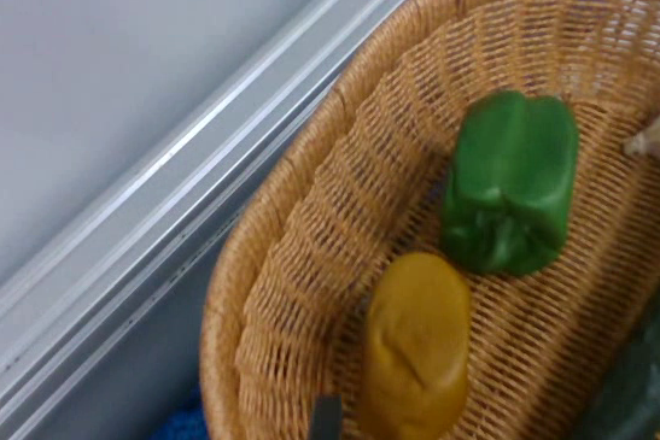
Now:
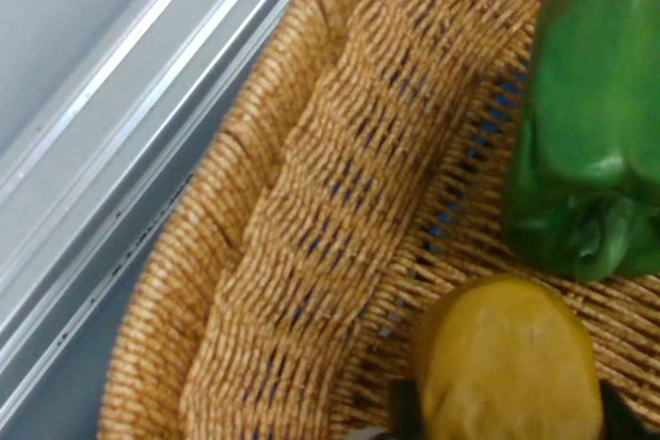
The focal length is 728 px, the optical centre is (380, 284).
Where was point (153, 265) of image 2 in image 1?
[240, 224]
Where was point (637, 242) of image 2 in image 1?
[515, 247]
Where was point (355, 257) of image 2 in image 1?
[348, 252]
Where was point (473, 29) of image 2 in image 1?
[432, 126]
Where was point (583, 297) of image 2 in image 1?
[488, 286]
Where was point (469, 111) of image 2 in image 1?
[427, 174]
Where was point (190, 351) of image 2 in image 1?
[251, 278]
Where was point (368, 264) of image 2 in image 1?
[356, 257]
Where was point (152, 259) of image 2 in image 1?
[239, 221]
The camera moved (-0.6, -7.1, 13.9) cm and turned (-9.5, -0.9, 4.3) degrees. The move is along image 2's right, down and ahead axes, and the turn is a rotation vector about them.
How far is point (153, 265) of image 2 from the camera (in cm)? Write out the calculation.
Match in image 1: (240, 224)
Lens distortion: small
Without the rotation = (240, 224) rotated by (9.5, 0.9, -4.3) degrees = (239, 111)
Disparity in y = 111 - 265 = -154 px
Pixels from centre = 111 - 284 = -173 px
Depth = (focal length * move down - pixels from centre * move ahead) / disparity = (728 * (-7.1) - (-173) * 13.9) / (-154) = (-5168.8 - (-2404.7)) / (-154) = -2764.1 / (-154) = 17.9 cm
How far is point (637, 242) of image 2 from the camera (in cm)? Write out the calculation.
Match in image 1: (515, 247)
Lens distortion: small
Without the rotation = (515, 247) rotated by (9.5, 0.9, -4.3) degrees = (522, 113)
Disparity in y = 113 - 242 = -129 px
Pixels from centre = 113 - 284 = -171 px
Depth = (focal length * move down - pixels from centre * move ahead) / disparity = (728 * (-7.1) - (-171) * 13.9) / (-129) = (-5168.8 - (-2376.9)) / (-129) = -2791.9 / (-129) = 21.6 cm
